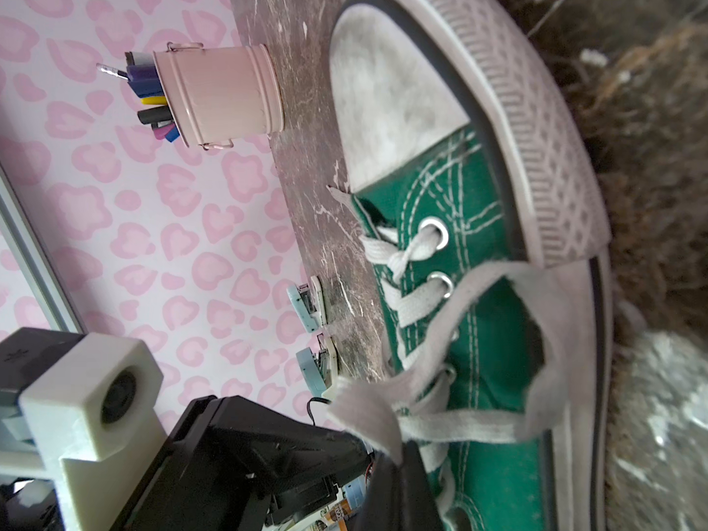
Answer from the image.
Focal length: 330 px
Measured from the camera, point 227,184 is 68.0 cm away.
Looking at point 34,219 and point 579,517, what sits nearer the lens is point 579,517.
Measured from the camera, point 235,283 is 71.2 cm away.
As for point 669,444 and point 246,482, the farther away is point 246,482.
The camera is separated from point 478,218 by 8.1 cm.
The distance of point 669,444 from point 34,219 is about 80.5 cm.
